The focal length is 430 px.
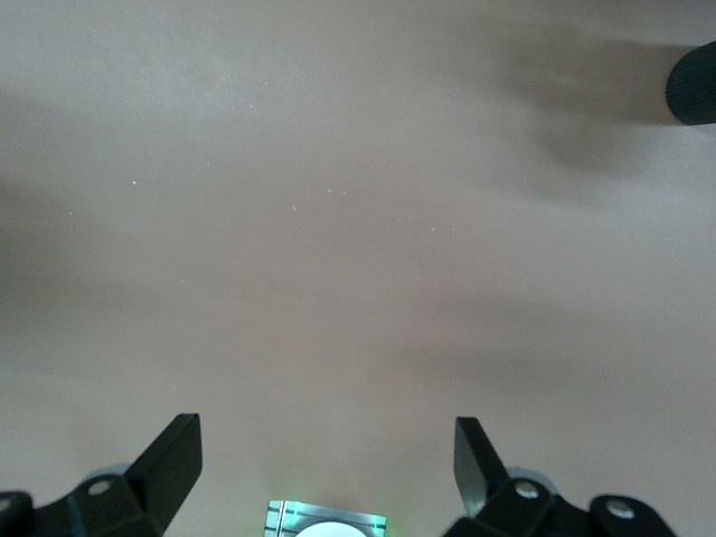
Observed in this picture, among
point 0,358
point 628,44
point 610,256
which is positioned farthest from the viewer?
point 0,358

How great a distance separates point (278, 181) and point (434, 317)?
0.957ft

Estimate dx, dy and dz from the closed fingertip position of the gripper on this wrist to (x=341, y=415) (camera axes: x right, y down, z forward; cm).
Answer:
(-1.9, 16.5, 50.5)

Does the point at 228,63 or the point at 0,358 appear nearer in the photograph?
the point at 228,63

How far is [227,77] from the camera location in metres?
0.56

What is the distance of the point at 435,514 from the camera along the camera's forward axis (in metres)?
0.71

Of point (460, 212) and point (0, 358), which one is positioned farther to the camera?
point (0, 358)

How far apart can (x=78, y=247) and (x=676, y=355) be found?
0.89 m

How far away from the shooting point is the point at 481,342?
63.8cm

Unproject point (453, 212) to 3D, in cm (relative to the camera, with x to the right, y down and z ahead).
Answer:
(12.7, -8.0, 59.4)

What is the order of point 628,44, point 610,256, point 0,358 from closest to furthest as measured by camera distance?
point 628,44
point 610,256
point 0,358

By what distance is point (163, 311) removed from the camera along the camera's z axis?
63.1cm

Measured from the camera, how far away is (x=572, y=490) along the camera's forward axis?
2.291ft

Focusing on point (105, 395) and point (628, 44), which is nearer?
point (628, 44)

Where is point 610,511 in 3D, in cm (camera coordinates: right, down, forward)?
(5.5, 5.4, 9.5)

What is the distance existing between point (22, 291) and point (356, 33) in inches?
23.38

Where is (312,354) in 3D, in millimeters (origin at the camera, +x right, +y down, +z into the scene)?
(-72, 125, 645)

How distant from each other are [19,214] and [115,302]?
175 mm

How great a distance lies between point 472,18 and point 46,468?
0.92m

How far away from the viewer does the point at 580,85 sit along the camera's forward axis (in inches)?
21.82

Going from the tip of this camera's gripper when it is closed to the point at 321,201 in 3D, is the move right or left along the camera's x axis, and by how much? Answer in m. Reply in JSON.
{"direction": "left", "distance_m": 0.043}

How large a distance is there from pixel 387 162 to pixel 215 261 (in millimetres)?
277

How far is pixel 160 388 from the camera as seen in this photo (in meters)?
0.66

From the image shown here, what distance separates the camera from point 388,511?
0.71m

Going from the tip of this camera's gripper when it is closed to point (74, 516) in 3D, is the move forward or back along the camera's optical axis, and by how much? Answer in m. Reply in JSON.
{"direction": "back", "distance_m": 0.064}

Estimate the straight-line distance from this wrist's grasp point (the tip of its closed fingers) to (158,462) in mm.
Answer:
65

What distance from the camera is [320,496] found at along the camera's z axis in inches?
27.70
